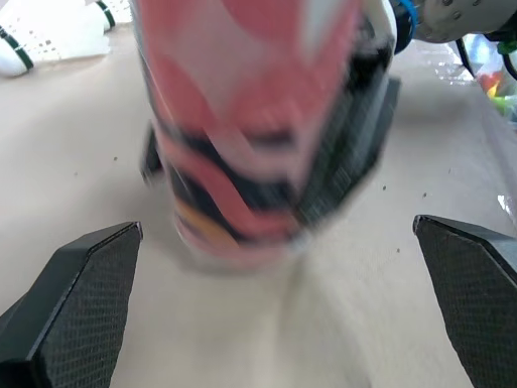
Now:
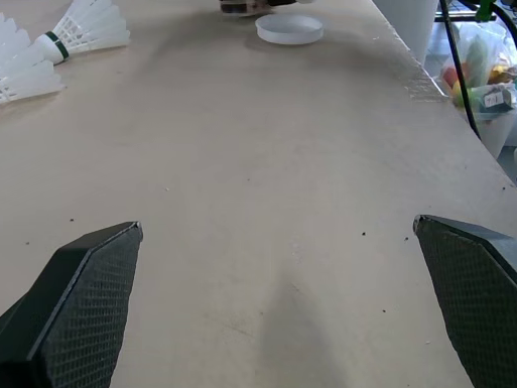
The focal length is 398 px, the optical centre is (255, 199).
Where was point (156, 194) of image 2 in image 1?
hidden
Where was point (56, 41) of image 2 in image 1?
[105, 10]
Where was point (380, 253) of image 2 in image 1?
[400, 208]
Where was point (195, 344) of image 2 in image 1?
[224, 266]
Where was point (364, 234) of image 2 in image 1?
[386, 192]
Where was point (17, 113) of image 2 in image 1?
[66, 71]
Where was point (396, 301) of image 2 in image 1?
[412, 248]
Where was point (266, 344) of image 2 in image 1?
[289, 272]
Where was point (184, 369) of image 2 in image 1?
[214, 285]
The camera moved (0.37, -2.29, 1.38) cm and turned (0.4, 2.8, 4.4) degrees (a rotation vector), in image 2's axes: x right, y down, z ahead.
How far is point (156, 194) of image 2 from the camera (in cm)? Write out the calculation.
In image 1: hidden, so can't triangulate
Estimated depth: about 20.7 cm
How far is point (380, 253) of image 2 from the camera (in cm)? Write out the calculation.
In image 1: (400, 208)
Lens distortion: small
With the camera's turn undone = (400, 208) rotated by (-0.4, -2.8, -4.4) degrees = (379, 200)
Shift in y = 200 - 253 = -53 px
Pixels from centre = 200 - 199 = 1 px
Depth = (focal length * move down - pixels from centre * move ahead) / shift = (398 * (-2.29) - 1 * 1.38) / (-53) = (-911.42 - 1.38) / (-53) = -912.8 / (-53) = 17.2 cm
